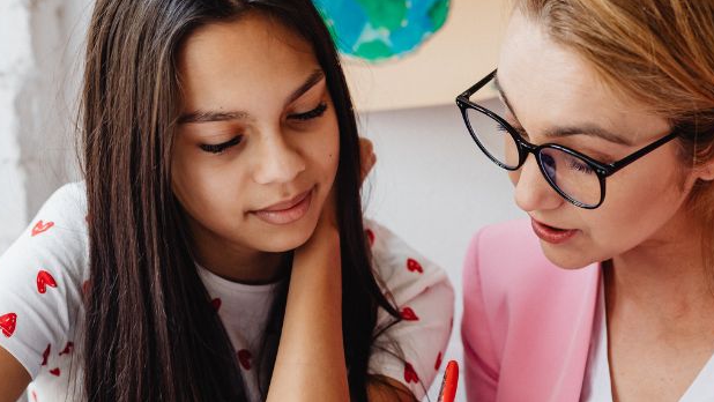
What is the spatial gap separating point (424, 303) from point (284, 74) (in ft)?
1.13

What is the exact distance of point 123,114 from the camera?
1.14 meters

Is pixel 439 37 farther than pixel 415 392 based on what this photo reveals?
Yes

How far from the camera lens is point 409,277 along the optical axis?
4.34ft

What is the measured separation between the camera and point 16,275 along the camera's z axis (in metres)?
1.15

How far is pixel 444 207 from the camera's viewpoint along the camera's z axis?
167 cm

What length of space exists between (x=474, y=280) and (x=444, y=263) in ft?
1.23

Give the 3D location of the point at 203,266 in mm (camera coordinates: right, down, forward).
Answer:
(-174, 75, 1294)

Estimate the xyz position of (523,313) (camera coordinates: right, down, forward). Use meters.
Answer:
(0.19, 0.13, 1.24)

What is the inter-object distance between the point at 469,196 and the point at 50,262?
0.68 metres

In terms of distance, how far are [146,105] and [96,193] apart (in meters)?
0.13

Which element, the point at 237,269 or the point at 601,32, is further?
the point at 237,269

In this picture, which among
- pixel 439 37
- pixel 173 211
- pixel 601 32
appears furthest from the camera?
pixel 439 37

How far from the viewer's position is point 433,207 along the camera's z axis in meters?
1.67

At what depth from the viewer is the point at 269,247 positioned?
117cm

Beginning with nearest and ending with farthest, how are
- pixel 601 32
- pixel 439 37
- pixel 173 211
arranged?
pixel 601 32 → pixel 173 211 → pixel 439 37

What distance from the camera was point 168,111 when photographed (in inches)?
43.4

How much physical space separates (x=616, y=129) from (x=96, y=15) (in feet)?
1.82

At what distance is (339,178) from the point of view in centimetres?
126

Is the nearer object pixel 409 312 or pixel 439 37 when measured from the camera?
pixel 409 312

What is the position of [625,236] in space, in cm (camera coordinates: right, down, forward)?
(26, 3, 106)

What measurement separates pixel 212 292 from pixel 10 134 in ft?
1.58

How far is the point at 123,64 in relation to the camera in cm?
114
